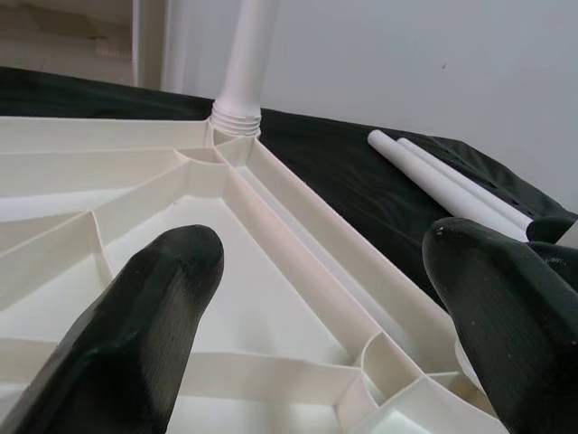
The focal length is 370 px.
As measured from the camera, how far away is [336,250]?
28.3 centimetres

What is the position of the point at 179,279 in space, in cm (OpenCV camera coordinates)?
(-2.2, 1.2, 7.1)

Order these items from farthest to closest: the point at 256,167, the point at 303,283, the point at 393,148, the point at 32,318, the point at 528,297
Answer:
1. the point at 393,148
2. the point at 256,167
3. the point at 303,283
4. the point at 32,318
5. the point at 528,297

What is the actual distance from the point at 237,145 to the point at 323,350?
8.14 inches

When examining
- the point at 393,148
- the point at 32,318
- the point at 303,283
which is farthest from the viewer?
the point at 393,148

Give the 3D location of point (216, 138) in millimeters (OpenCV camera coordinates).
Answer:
(-73, -75, 353)

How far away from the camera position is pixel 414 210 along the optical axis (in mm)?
413

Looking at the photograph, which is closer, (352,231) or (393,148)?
(352,231)

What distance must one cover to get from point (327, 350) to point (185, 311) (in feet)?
0.51

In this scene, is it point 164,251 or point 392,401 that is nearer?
point 164,251

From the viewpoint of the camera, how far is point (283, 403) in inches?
7.07

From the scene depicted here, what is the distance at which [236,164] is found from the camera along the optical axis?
350 mm

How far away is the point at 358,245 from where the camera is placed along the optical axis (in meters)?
0.27

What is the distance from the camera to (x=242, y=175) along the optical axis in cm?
34.9

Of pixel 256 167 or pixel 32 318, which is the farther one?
pixel 256 167

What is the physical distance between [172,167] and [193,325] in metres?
0.22

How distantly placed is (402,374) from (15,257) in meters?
0.20

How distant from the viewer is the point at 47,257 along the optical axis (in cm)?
19.4

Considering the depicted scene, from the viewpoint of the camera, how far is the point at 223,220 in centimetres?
29.2

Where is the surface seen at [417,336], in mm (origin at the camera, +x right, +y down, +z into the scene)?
(79, 76, 230)

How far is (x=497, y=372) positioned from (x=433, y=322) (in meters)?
0.17

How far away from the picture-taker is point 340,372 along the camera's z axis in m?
0.18
